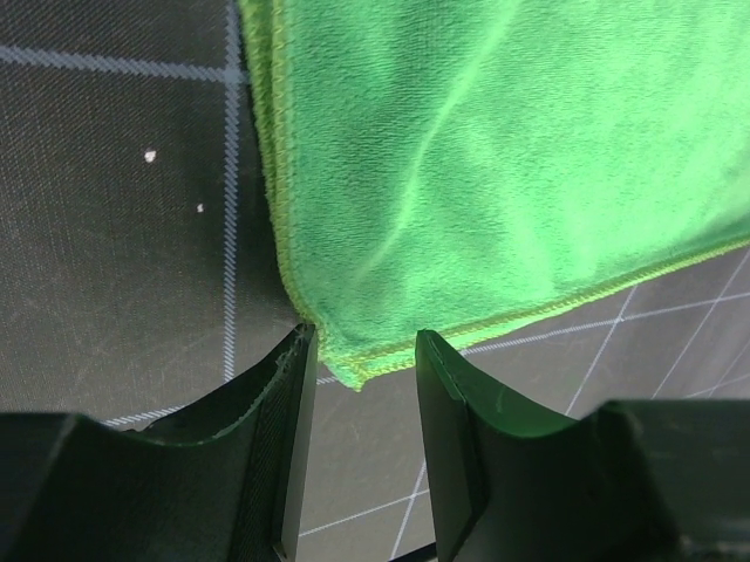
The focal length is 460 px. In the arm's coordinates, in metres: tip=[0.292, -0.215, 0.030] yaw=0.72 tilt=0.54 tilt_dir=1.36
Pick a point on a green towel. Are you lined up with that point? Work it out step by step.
Green towel: pixel (485, 164)
Where the gripper would land: (343, 310)
Gap right in the image ~ 0.051 m
Gap up in the image ~ 0.047 m
Image right, in the arm's axes = (cos(yaw), sin(yaw)) = (cos(0.72), sin(0.72)) = (0.752, 0.659)
Image up, in the arm's axes = (-sin(yaw), cos(yaw)) = (-0.659, 0.752)
Move = gap right * image right + gap up * image up = 0.051 * (0.752, 0.659) + 0.047 * (-0.659, 0.752) = (0.007, 0.069) m
New position = tip + move = (0.292, -0.215) + (0.007, 0.069) = (0.299, -0.146) m
Length of the move = sqrt(0.007**2 + 0.069**2) = 0.069 m
Lined up (within 0.02 m)? 0.069 >= 0.02, so no
